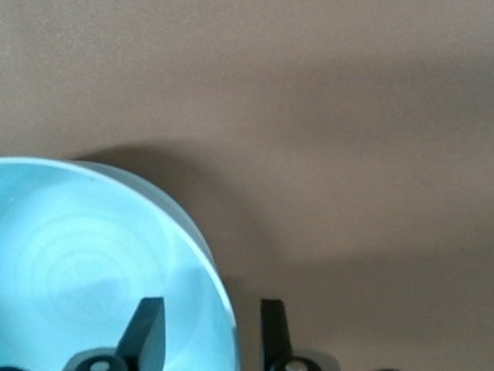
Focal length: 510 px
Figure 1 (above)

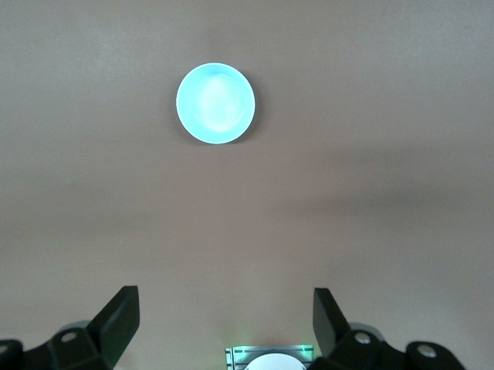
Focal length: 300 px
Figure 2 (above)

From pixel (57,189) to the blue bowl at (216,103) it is 0.339 m.
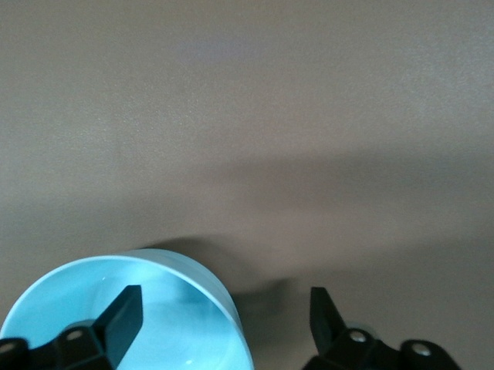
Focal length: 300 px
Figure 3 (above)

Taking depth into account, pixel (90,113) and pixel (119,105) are 0.018 m apart.
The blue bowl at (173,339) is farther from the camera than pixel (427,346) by 0.079 m.
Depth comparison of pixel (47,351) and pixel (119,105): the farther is pixel (119,105).
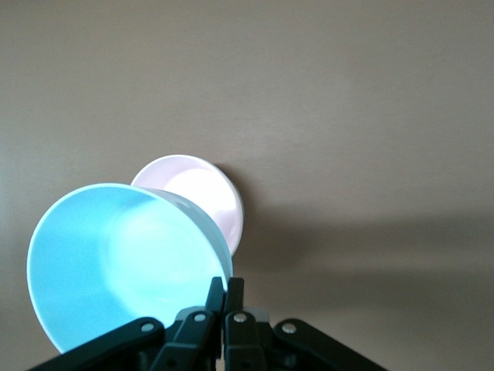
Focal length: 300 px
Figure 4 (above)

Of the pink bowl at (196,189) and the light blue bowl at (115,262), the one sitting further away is the pink bowl.
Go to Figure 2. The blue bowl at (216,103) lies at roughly 0.498 m from the camera.
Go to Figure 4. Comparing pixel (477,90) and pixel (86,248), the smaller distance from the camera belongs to pixel (86,248).
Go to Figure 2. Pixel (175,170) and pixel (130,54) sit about 0.203 m from each other.
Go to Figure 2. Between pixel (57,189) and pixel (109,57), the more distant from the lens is pixel (57,189).
